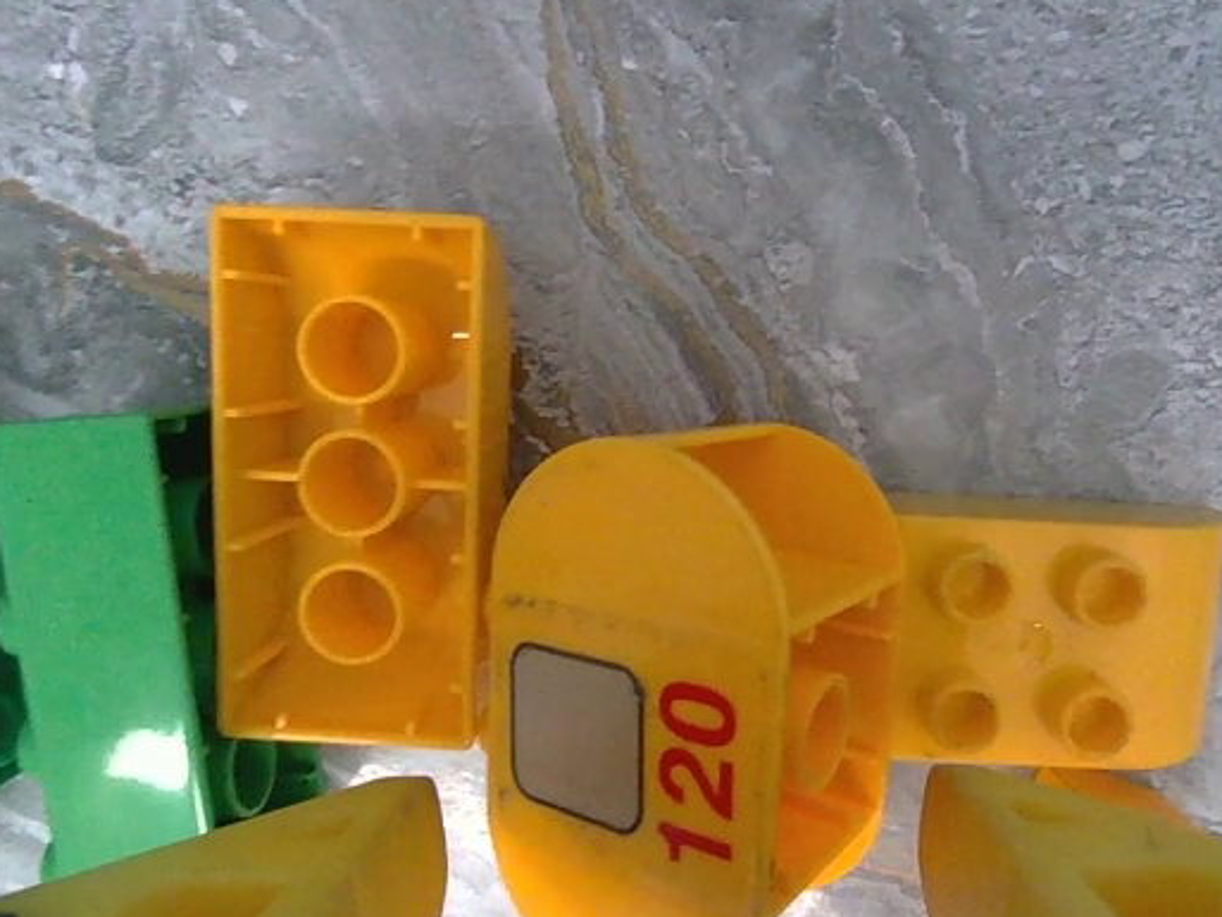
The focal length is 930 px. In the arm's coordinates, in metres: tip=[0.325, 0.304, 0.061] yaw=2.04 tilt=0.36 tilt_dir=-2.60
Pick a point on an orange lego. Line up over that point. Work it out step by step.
Orange lego: at (363, 356)
Going straight down, the gripper lands at: (685, 817)
Offset right in the picture ≈ -0.039 m
Offset up in the picture ≈ 0.048 m
Picture right, in the arm's axes = (cos(yaw), sin(yaw)) = (cos(2.04), sin(2.04)) = (-0.452, 0.892)
Picture up, in the arm's axes = (-sin(yaw), cos(yaw)) = (-0.892, -0.452)
Move = offset right × picture right + offset up × picture up = -0.039 × (-0.452, 0.892) + 0.048 × (-0.892, -0.452) = (-0.025, -0.056) m
Goal = tip + move = (0.325, 0.304) + (-0.025, -0.056) = (0.300, 0.248) m
Length of the move = √((-0.025)² + (-0.056)²) = 0.061 m
Lined up to begin with (within 0.02 m)? 0.061 ≥ 0.02, so no
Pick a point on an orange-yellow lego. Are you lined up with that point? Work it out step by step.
Orange-yellow lego: at (696, 584)
Going straight down, the gripper lands at: (685, 817)
Offset right in the picture ≈ 0.002 m
Offset up in the picture ≈ 0.025 m
Picture right, in the arm's axes = (cos(yaw), sin(yaw)) = (cos(2.04), sin(2.04)) = (-0.452, 0.892)
Picture up, in the arm's axes = (-sin(yaw), cos(yaw)) = (-0.892, -0.452)
Move = offset right × picture right + offset up × picture up = 0.002 × (-0.452, 0.892) + 0.025 × (-0.892, -0.452) = (-0.023, -0.010) m
Goal = tip + move = (0.325, 0.304) + (-0.023, -0.010) = (0.302, 0.294) m
Length of the move = √((-0.023)² + (-0.010)²) = 0.025 m
Lined up (within 0.02 m)? 0.025 ≥ 0.02, so no
